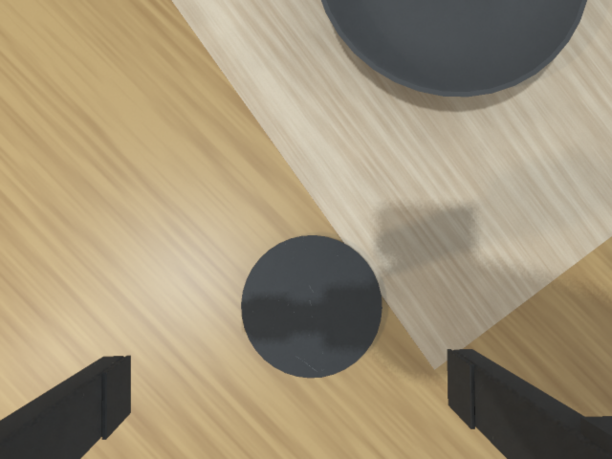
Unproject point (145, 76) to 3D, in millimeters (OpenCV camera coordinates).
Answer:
(-105, -100, 254)

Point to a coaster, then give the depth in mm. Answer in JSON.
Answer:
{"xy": [311, 306], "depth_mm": 241}

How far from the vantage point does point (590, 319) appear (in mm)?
252

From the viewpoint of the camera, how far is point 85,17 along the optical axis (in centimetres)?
25.5

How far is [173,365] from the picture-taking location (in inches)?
9.51

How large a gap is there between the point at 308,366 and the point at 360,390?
0.04 metres

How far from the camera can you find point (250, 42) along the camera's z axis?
0.841 feet

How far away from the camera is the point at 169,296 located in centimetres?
24.5

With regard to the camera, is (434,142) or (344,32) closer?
(344,32)

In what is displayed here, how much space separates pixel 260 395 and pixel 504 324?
0.532 feet

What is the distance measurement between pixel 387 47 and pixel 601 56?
148mm

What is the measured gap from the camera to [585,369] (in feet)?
0.82

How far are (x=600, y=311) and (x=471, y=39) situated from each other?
19.7 centimetres

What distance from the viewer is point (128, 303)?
243mm

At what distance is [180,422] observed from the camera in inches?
9.42

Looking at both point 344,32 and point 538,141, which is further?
point 538,141

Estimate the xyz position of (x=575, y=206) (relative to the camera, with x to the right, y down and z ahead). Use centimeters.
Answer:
(17.7, -1.5, 25.6)
